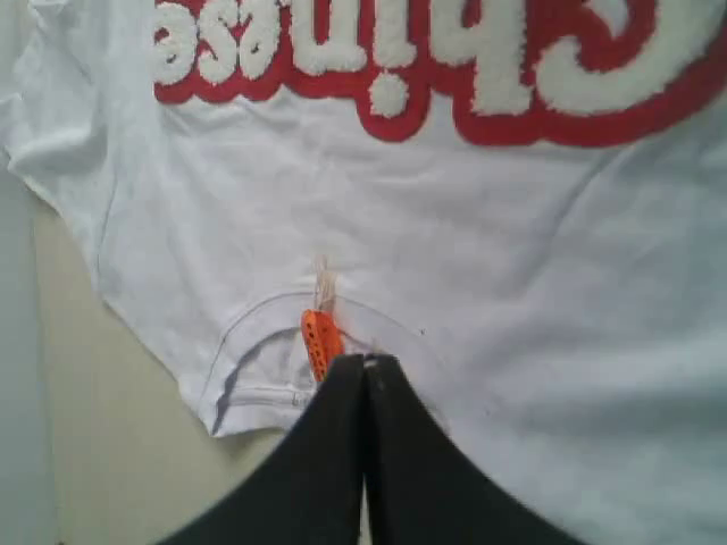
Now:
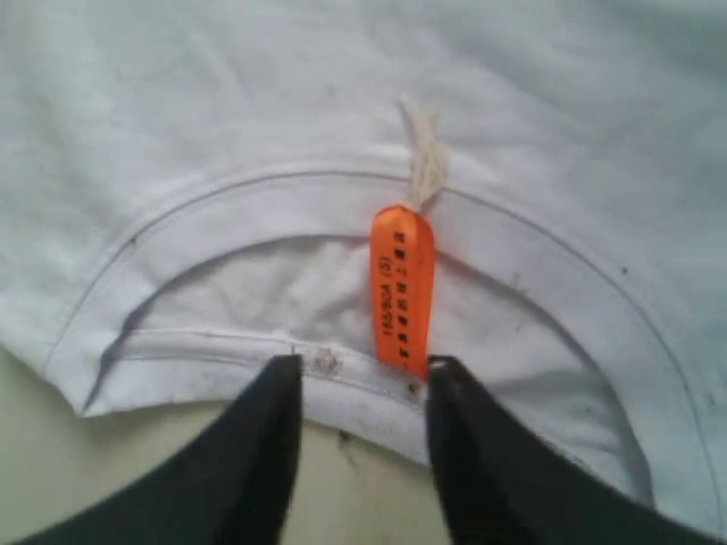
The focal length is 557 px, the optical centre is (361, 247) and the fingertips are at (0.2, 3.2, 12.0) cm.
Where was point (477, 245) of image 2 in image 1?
[355, 325]
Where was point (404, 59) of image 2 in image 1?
[309, 232]
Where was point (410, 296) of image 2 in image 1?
[322, 358]
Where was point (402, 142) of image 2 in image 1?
[313, 273]
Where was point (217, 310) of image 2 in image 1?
[261, 375]
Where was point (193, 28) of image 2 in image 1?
[233, 230]
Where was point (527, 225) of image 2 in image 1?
[373, 310]
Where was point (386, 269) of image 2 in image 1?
[309, 344]
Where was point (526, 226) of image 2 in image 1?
[373, 311]
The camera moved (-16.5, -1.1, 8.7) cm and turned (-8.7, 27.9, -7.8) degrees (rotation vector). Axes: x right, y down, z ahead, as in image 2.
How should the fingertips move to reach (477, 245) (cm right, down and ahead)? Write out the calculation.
In image 1: (355, 325)
Lens distortion: small
With the camera's turn undone = (355, 325) rotated by (8.7, -27.9, 7.8) degrees = (54, 221)
Parallax in x = 54 - 477 = -423 px
Pixels from centre = 54 - 361 = -307 px
Depth = (focal length · move right - pixels from centre · move ahead) / parallax = (557 · (-16.5) - (-307) · 8.7) / (-423) = (-9190.5 - (-2670.9)) / (-423) = -6519.6 / (-423) = 15.4 cm
Right of the camera = (x - centre x) · depth / focal length = (477 - 361) · 15.4 / 557 = 3.2 cm
Down from the camera = (y - centre y) · depth / focal length = (245 - 247) · 15.4 / 557 = -0.1 cm
Offset = (right, down, depth) - fingertips = (3.2, -0.1, 15.4) - (0.2, 3.2, 12.0) = (3.0, -3.3, 3.4) cm
Between the fingers? no
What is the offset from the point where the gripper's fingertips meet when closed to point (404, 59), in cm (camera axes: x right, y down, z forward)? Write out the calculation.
In image 1: (309, 232)
Lens distortion: small
With the camera's turn undone = (309, 232) rotated by (8.7, -27.9, 7.8) degrees = (2, 104)
Parallax in x = 2 - 404 = -402 px
Pixels from centre = 2 - 361 = -359 px
Depth = (focal length · move right - pixels from centre · move ahead) / parallax = (557 · (-16.5) - (-359) · 8.7) / (-402) = (-9190.5 - (-3123.3)) / (-402) = -6067.2 / (-402) = 15.1 cm
Right of the camera = (x - centre x) · depth / focal length = (404 - 361) · 15.1 / 557 = 1.2 cm
Down from the camera = (y - centre y) · depth / focal length = (59 - 247) · 15.1 / 557 = -5.1 cm
Offset = (right, down, depth) - fingertips = (1.2, -5.1, 15.1) - (0.2, 3.2, 12.0) = (1.0, -8.3, 3.1) cm
Between the fingers? no
